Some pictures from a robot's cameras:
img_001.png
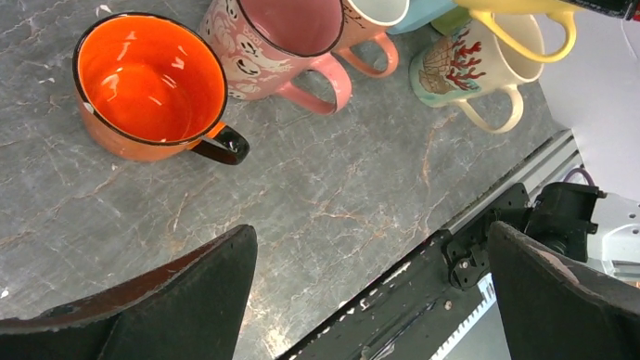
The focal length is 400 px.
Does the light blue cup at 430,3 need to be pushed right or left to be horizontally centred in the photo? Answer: left
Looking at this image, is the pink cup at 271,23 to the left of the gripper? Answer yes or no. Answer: Yes
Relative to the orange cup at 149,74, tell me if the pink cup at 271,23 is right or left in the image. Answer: right
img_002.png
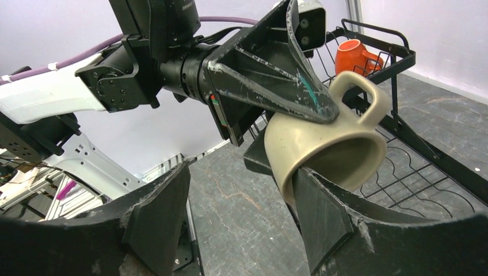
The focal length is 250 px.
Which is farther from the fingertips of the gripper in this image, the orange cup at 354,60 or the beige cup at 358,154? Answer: orange cup
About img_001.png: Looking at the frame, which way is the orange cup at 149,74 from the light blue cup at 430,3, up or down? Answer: down
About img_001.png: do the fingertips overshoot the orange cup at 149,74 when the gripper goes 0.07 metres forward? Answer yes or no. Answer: No
